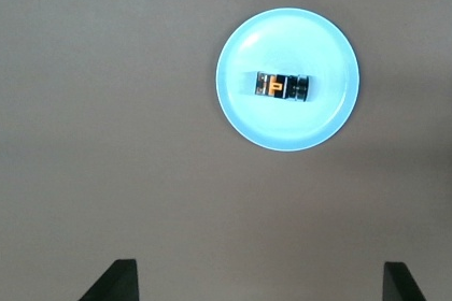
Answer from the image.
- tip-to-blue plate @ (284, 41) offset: right 1 centimetre; up 14 centimetres; forward 40 centimetres
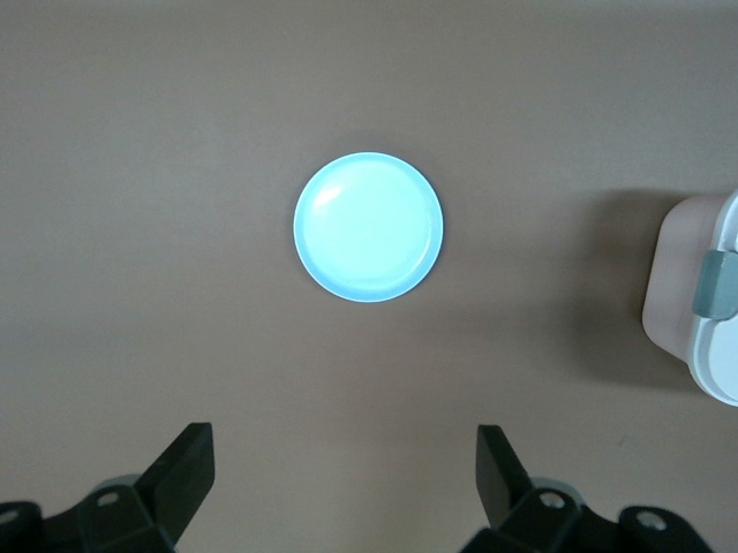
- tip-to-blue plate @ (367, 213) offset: right 0 centimetres; up 11 centimetres; forward 42 centimetres
